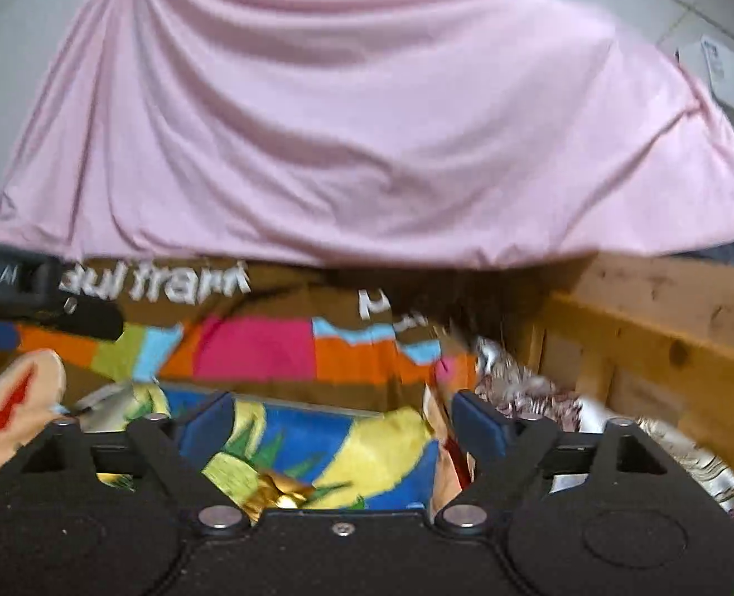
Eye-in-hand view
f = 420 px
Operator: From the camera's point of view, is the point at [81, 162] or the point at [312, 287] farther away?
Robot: the point at [81, 162]
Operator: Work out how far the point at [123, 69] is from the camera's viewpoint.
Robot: 75.5 cm
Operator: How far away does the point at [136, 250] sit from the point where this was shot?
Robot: 64.0 cm
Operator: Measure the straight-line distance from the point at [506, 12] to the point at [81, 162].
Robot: 92.2 cm
